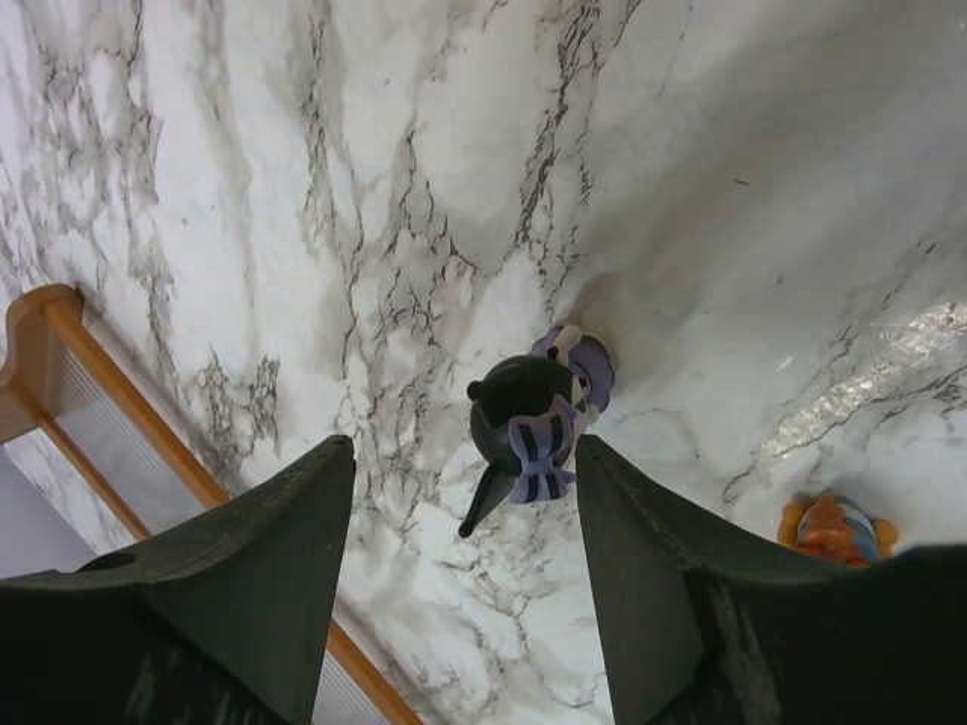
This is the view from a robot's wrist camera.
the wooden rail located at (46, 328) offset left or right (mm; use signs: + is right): -288
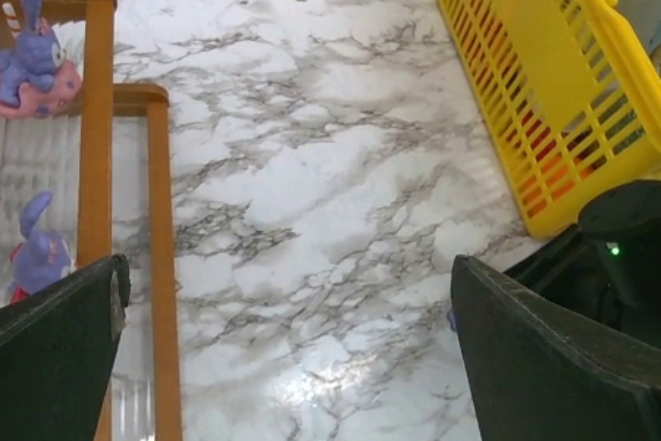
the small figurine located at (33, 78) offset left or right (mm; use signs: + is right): -173
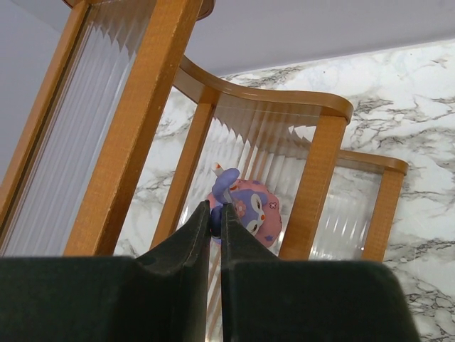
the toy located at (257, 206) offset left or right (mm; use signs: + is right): 24
